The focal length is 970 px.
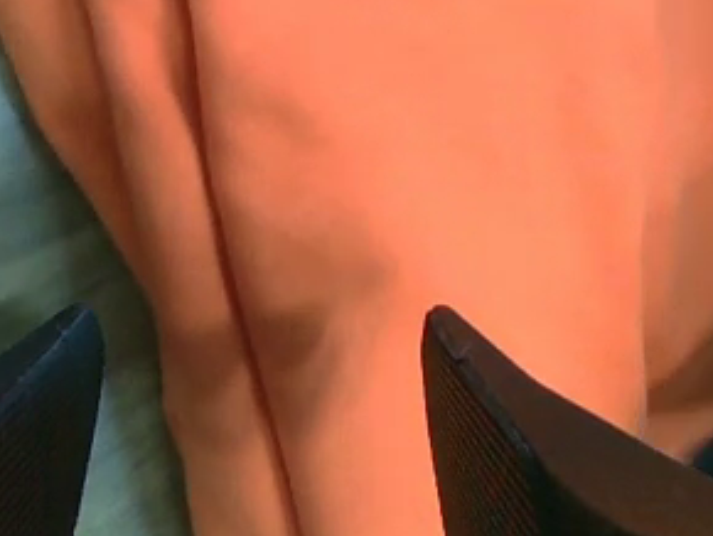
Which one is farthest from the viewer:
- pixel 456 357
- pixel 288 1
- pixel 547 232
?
pixel 547 232

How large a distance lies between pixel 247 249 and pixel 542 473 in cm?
7.5

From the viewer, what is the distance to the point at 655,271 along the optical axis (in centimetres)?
24.3

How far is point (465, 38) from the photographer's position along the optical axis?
0.172m

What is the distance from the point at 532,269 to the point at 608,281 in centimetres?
2.9

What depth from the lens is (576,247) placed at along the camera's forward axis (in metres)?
0.206

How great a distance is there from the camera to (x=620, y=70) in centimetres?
20.6

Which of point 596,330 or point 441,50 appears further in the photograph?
point 596,330

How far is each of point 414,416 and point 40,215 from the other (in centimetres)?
7.6

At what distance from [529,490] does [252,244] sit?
0.249 feet

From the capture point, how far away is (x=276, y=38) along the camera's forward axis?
14.1cm

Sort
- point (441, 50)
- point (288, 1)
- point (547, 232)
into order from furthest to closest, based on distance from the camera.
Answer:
point (547, 232), point (441, 50), point (288, 1)

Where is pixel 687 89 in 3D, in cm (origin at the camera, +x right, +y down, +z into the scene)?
(8.0, -4.3, 23.4)

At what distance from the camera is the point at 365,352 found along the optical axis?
0.165m

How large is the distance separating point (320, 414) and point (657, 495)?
9.0 centimetres

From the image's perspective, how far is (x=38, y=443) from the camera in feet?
0.362

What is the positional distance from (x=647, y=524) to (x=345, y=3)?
0.103 meters

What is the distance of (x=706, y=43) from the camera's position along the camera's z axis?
0.235m

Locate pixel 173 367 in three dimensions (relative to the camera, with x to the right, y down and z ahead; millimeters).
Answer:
(-30, 16, 159)

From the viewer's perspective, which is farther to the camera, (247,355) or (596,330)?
(596,330)

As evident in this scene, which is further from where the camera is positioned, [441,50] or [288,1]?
[441,50]

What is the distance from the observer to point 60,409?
12.0 cm

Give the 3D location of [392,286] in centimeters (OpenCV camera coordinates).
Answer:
(0.6, 0.3, 16.7)
